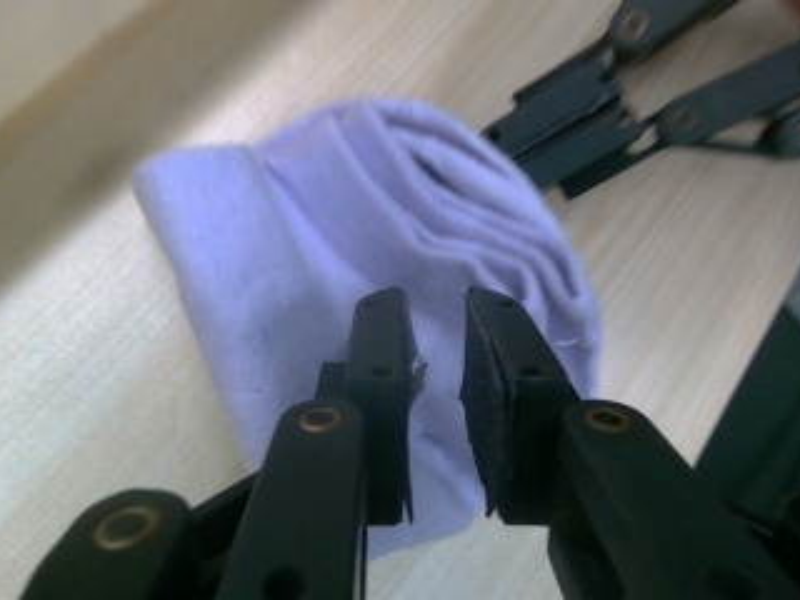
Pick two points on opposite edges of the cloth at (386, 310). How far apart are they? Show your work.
Actual size ~ 7.3 cm
Endpoints: (215, 382), (563, 237)
Size in the image = sqrt((563 - 215)**2 + (382 - 237)**2) = 377 px
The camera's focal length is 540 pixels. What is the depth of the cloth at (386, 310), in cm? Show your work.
Distance = focal length * actual size / size in the image = 540 * 7.3 / 377 = 10.5 cm
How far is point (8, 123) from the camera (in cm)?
11.9
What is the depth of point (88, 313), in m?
0.121
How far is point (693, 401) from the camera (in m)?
0.167
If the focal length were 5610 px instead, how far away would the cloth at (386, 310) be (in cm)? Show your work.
Distance = focal length * actual size / size in the image = 5610 * 7.3 / 377 = 108.6 cm
